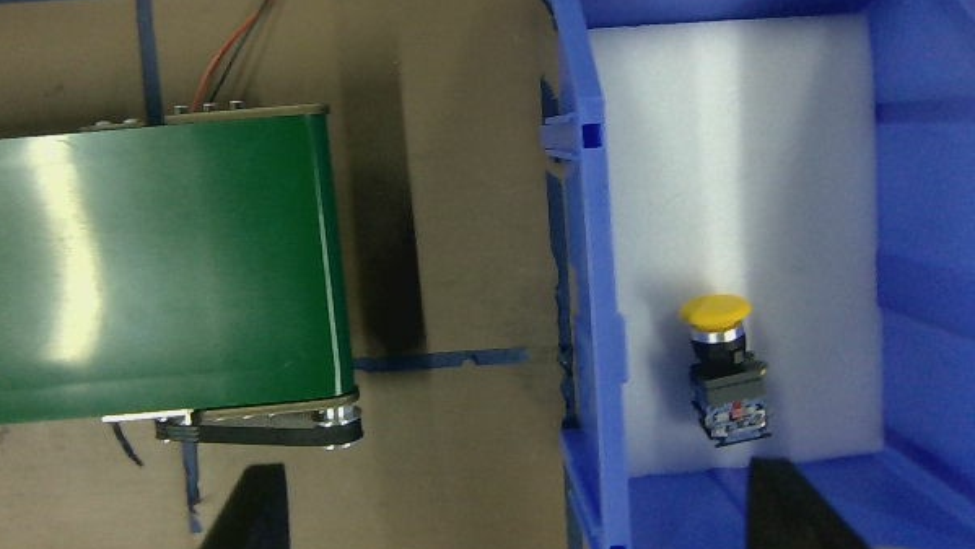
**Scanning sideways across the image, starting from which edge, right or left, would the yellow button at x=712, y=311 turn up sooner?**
right

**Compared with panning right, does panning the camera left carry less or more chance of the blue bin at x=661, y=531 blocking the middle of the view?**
less

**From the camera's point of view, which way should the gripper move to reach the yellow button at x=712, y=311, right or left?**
right

